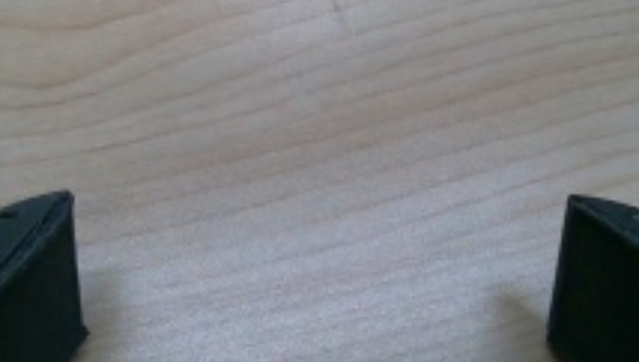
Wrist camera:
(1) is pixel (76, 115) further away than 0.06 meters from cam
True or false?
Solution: True.
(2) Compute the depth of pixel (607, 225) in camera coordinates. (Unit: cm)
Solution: It's roughly 8.1 centimeters from the lens.
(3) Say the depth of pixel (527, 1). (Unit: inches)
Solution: Estimated at 5.7 inches.
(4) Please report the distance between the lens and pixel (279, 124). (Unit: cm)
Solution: Pixel (279, 124) sits about 12.3 centimeters away.
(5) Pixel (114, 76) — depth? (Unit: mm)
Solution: Roughly 125 millimeters.
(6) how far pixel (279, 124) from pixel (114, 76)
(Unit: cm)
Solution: Best guess: 3.4 centimeters.
